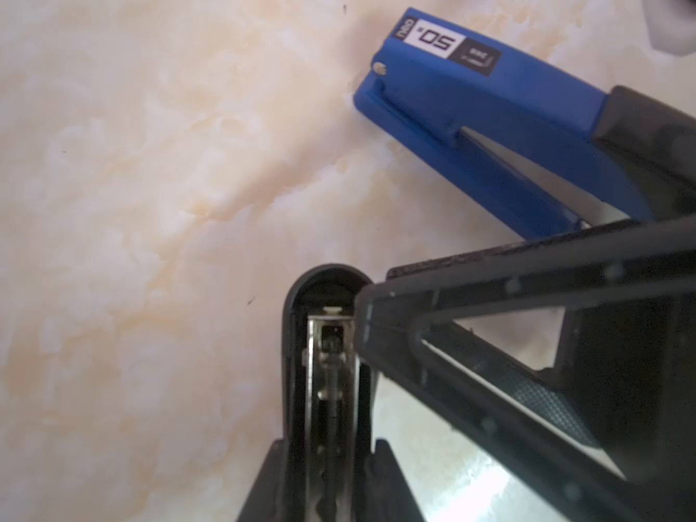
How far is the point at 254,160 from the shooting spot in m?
0.150

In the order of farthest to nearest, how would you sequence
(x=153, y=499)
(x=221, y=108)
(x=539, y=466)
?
(x=221, y=108)
(x=153, y=499)
(x=539, y=466)

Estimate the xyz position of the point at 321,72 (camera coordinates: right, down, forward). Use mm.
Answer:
(-13, -84, 165)

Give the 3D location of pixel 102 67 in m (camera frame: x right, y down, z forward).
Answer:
(-0.105, -0.078, 0.143)

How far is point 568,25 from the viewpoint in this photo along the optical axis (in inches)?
8.08

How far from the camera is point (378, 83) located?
0.520 ft

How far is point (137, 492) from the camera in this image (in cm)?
11.9

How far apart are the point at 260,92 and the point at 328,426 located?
0.136 meters

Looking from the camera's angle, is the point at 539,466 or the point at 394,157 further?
the point at 394,157

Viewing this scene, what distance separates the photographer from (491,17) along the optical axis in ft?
0.637

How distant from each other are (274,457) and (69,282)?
0.341 ft

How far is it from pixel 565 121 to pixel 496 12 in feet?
0.358

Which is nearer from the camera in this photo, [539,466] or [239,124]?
[539,466]

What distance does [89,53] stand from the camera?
0.143 meters

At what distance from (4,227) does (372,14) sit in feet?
0.606

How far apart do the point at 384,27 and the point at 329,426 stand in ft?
0.581

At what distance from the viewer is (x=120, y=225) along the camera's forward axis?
134 millimetres

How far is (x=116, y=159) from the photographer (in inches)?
5.42

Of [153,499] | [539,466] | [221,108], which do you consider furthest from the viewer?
[221,108]

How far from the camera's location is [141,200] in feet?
0.450

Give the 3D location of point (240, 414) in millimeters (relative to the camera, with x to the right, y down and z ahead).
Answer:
(-42, 55, 131)

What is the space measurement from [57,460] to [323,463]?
0.101 metres

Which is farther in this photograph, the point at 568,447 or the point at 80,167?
the point at 80,167
